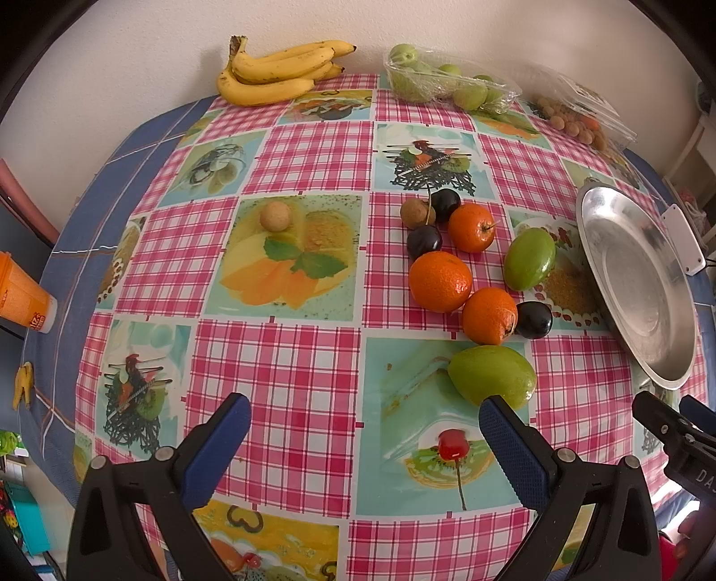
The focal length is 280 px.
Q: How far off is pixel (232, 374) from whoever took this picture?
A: 17.0 centimetres.
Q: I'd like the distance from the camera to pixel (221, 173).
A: 24.7 centimetres.
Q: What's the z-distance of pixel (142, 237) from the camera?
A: 22.2 centimetres.
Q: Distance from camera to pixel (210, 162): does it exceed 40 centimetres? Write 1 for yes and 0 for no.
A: 0
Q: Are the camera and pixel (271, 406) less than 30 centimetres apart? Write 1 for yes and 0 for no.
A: 1
